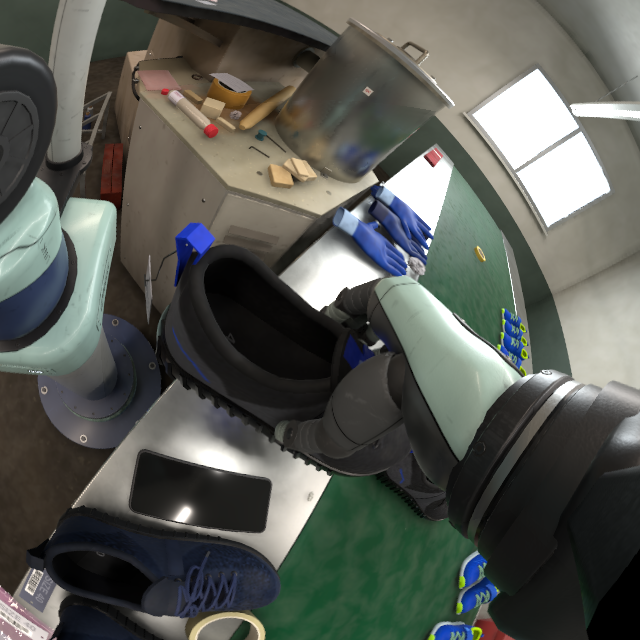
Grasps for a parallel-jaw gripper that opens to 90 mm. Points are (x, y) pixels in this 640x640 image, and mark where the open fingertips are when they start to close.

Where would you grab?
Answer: [[278, 161], [295, 190]]

